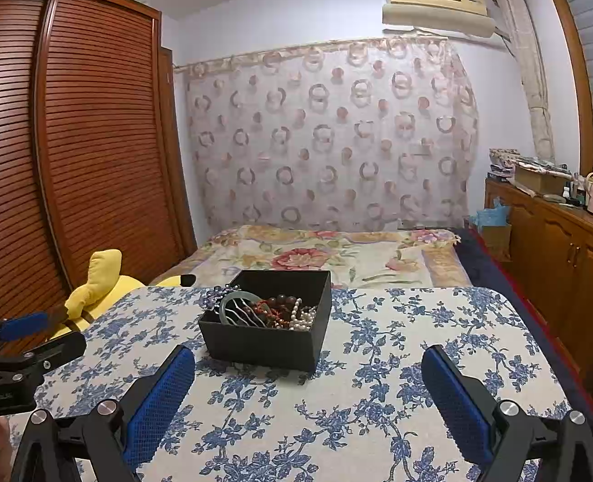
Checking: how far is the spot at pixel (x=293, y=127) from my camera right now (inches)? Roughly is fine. ~80 inches
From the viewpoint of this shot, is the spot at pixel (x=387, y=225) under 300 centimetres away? yes
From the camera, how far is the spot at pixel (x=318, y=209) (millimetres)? ~2202 millimetres
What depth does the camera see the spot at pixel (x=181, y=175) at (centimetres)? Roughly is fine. ~213 centimetres
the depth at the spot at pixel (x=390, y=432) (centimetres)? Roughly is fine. ~18 centimetres
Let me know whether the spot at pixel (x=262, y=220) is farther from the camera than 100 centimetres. yes
